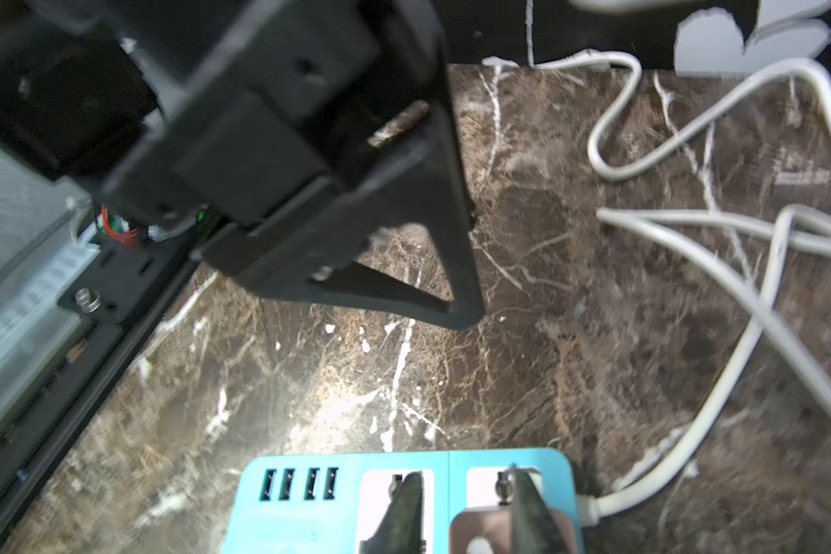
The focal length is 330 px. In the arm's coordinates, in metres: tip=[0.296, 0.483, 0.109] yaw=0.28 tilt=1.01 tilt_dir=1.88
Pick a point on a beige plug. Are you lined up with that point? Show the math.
Beige plug: pixel (483, 526)
Spot straight below the gripper: (468, 496)
Error right in the picture ~ 0.006 m
Error up in the picture ~ -0.009 m
Picture right, in the arm's axes = (cos(yaw), sin(yaw)) = (cos(0.28), sin(0.28)) = (0.961, 0.276)
Picture up, in the arm's axes = (-sin(yaw), cos(yaw)) = (-0.276, 0.961)
Move = error right * picture right + error up * picture up = 0.006 * (0.961, 0.276) + (-0.009) * (-0.276, 0.961) = (0.008, -0.007) m
Target = tip + move = (0.296, 0.483) + (0.008, -0.007) = (0.304, 0.476) m
Distance to move = sqrt(0.008**2 + (-0.007)**2) = 0.011 m
Lined up (within 0.02 m)? 0.011 < 0.02, so yes
